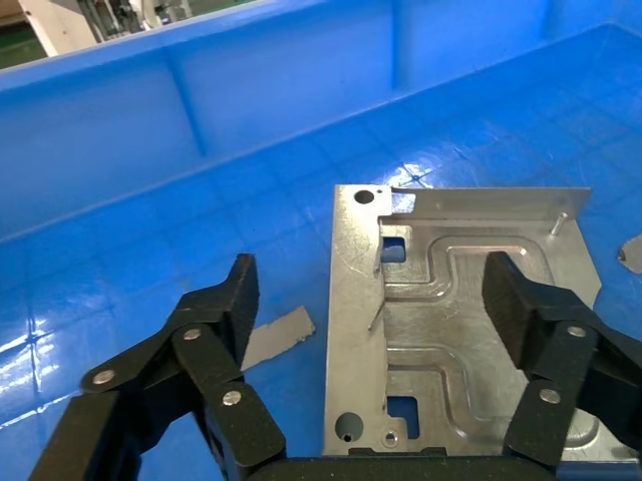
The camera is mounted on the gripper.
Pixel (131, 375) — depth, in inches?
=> 4.0 inches.
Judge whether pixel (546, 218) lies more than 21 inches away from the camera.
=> No.
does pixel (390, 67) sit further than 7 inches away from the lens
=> Yes.
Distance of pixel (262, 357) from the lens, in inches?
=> 9.6 inches.
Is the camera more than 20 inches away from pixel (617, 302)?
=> No.
